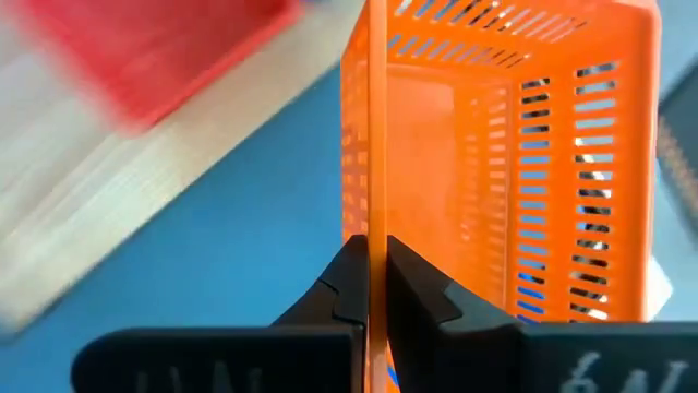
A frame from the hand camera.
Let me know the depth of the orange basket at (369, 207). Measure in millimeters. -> Approx. 93 millimeters
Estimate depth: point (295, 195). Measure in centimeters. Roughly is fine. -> Approx. 27 centimeters
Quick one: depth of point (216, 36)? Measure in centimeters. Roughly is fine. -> Approx. 24 centimeters
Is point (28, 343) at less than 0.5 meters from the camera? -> Yep
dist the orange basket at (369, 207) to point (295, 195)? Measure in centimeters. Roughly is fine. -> Approx. 18 centimeters
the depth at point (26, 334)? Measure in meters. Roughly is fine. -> Approx. 0.23 meters
